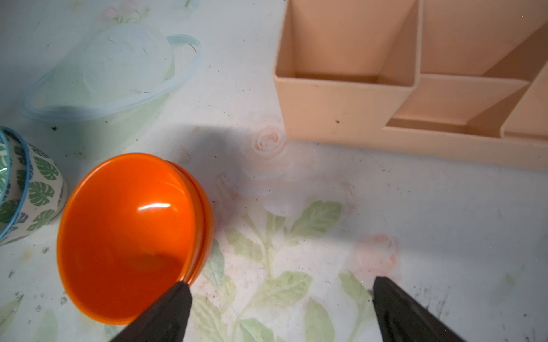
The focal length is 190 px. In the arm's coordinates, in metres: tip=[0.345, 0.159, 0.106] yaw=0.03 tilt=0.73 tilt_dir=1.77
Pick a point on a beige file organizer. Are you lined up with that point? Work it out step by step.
Beige file organizer: at (446, 106)
Going straight down, the gripper lands at: (290, 256)
Error right in the image ~ 0.138 m
Error up in the image ~ 0.120 m
Image right, in the arm's axes = (cos(yaw), sin(yaw)) = (cos(0.03), sin(0.03)) = (1.000, 0.030)
Image up, in the arm's axes = (-sin(yaw), cos(yaw)) = (-0.030, 1.000)
Move = error right * image right + error up * image up = 0.138 * (1.000, 0.030) + 0.120 * (-0.030, 1.000) = (0.134, 0.124) m
New position = tip + move = (0.345, 0.159) + (0.134, 0.124) = (0.479, 0.283) m
Length of the move = sqrt(0.134**2 + 0.124**2) = 0.183 m
Lined up (within 0.02 m)? 0.183 >= 0.02, so no
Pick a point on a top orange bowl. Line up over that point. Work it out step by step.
Top orange bowl: at (126, 239)
Going straight down, the gripper lands at: (290, 256)
Error right in the image ~ -0.150 m
Error up in the image ~ 0.015 m
Image right, in the arm's axes = (cos(yaw), sin(yaw)) = (cos(0.03), sin(0.03)) = (1.000, 0.030)
Image up, in the arm's axes = (-sin(yaw), cos(yaw)) = (-0.030, 1.000)
Move = error right * image right + error up * image up = -0.150 * (1.000, 0.030) + 0.015 * (-0.030, 1.000) = (-0.150, 0.010) m
New position = tip + move = (0.345, 0.159) + (-0.150, 0.010) = (0.195, 0.169) m
Length of the move = sqrt((-0.150)**2 + 0.010**2) = 0.150 m
Lined up to begin with (within 0.02 m)? 0.150 >= 0.02, so no
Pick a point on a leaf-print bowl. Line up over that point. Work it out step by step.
Leaf-print bowl: at (50, 195)
Going straight down, the gripper lands at: (290, 256)
Error right in the image ~ -0.265 m
Error up in the image ~ 0.057 m
Image right, in the arm's axes = (cos(yaw), sin(yaw)) = (cos(0.03), sin(0.03)) = (1.000, 0.030)
Image up, in the arm's axes = (-sin(yaw), cos(yaw)) = (-0.030, 1.000)
Move = error right * image right + error up * image up = -0.265 * (1.000, 0.030) + 0.057 * (-0.030, 1.000) = (-0.267, 0.049) m
New position = tip + move = (0.345, 0.159) + (-0.267, 0.049) = (0.078, 0.208) m
Length of the move = sqrt((-0.267)**2 + 0.049**2) = 0.271 m
Lined up to begin with (within 0.02 m)? 0.271 >= 0.02, so no
